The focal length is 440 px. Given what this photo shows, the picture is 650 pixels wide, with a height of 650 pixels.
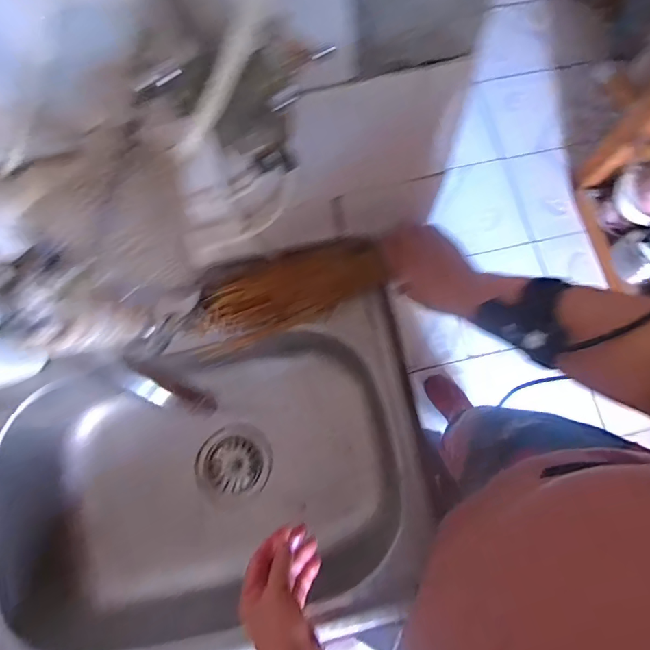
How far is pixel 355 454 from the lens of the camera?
652 millimetres

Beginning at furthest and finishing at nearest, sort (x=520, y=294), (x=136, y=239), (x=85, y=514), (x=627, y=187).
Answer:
(x=627, y=187)
(x=85, y=514)
(x=520, y=294)
(x=136, y=239)

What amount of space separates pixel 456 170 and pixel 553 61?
59.2cm

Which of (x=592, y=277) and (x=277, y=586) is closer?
(x=277, y=586)

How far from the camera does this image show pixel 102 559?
0.64 m

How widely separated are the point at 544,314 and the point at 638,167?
3.313 feet

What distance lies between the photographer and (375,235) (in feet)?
1.70

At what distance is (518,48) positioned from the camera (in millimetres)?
1313

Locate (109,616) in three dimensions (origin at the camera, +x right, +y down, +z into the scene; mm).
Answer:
(-262, 357, 614)

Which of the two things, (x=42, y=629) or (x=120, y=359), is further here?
(x=42, y=629)

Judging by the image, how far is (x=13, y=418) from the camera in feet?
2.00

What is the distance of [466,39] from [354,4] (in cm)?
8.9

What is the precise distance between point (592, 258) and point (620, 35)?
0.78 metres

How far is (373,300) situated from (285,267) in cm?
11.7

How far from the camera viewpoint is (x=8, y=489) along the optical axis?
0.59 meters

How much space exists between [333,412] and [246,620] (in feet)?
0.90

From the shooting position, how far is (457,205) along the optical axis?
123.6cm

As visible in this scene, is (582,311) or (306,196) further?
(306,196)

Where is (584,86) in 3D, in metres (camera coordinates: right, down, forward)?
(0.828, -0.760, 1.267)

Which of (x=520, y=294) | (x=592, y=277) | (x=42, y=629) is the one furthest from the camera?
(x=592, y=277)

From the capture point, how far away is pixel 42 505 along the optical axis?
614mm

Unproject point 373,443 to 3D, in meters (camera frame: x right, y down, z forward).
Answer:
(0.073, 0.164, 0.639)

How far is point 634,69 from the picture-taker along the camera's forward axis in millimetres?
1138
